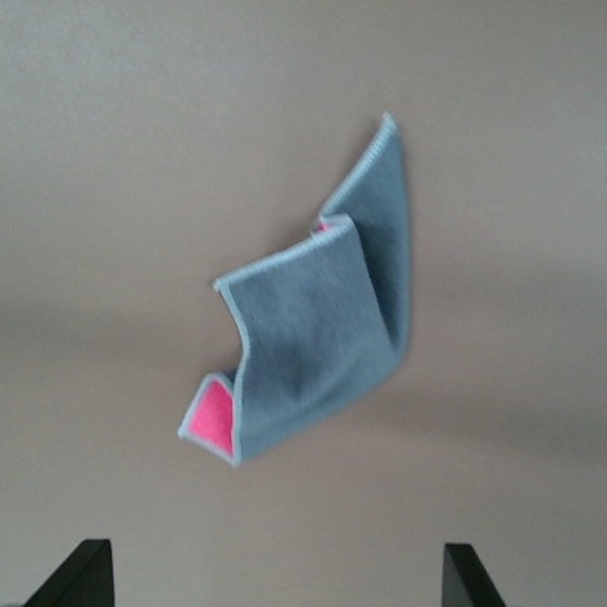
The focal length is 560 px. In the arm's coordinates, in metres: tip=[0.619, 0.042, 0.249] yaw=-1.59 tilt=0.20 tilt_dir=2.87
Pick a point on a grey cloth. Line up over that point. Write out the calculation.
Grey cloth: at (321, 308)
Spot straight below the gripper: (317, 336)
Error right in the picture ≈ 0.004 m
Error up in the picture ≈ 0.019 m
Picture right, in the arm's axes = (cos(yaw), sin(yaw)) = (cos(-1.59), sin(-1.59)) = (-0.019, -1.000)
Picture up, in the arm's axes = (-sin(yaw), cos(yaw)) = (1.000, -0.019)
Move = error right · picture right + error up · picture up = 0.004 · (-0.019, -1.000) + 0.019 · (1.000, -0.019) = (0.019, -0.004) m
Target = tip + move = (0.619, 0.042) + (0.019, -0.004) = (0.638, 0.038) m
Length of the move = √(0.019² + (-0.004)²) = 0.019 m
Lined up already (within 0.02 m)? 0.019 < 0.02, so yes
